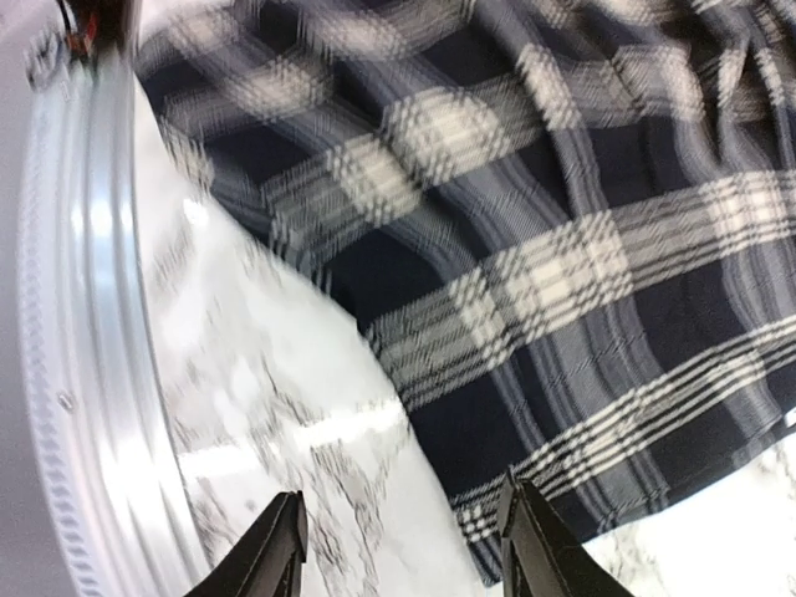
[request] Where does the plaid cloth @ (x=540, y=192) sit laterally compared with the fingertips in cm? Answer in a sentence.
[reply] The side offset from the fingertips to the plaid cloth @ (x=540, y=192) works out to 6.8 cm right.
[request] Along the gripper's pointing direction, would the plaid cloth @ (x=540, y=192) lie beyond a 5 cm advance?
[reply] Yes
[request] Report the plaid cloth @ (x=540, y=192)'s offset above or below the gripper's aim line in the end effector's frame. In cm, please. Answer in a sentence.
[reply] Measured in the wrist cam image, the plaid cloth @ (x=540, y=192)'s vertical distance from the end effector's aim line is 5.0 cm up.
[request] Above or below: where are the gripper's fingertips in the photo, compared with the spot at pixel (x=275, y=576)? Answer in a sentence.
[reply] In the photo, the gripper's fingertips are above the spot at pixel (x=275, y=576).
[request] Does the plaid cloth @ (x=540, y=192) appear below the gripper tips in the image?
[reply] No.
